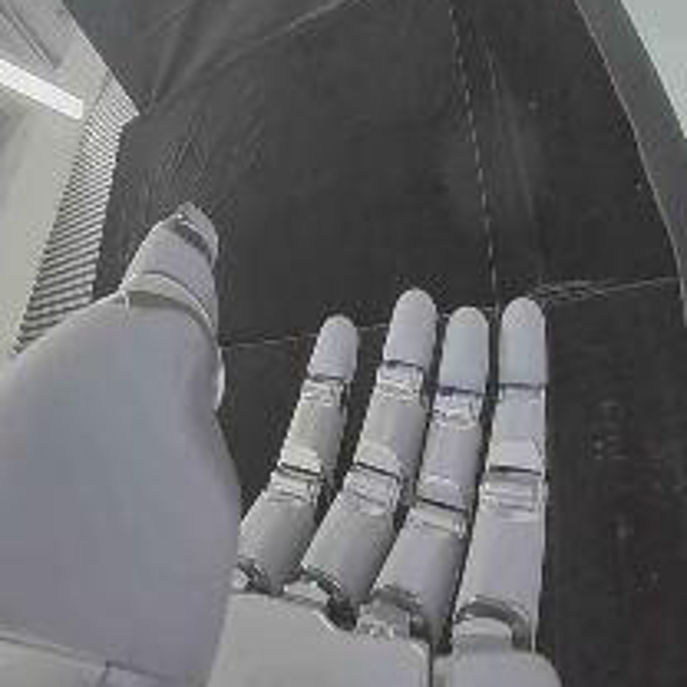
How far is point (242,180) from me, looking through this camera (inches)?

38.2 in

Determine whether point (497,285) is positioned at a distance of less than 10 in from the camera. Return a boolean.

False

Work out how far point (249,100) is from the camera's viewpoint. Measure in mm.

1044 mm

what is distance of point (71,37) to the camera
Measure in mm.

2036 mm

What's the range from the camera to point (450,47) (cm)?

85.8 cm

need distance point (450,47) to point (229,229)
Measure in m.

0.566 m

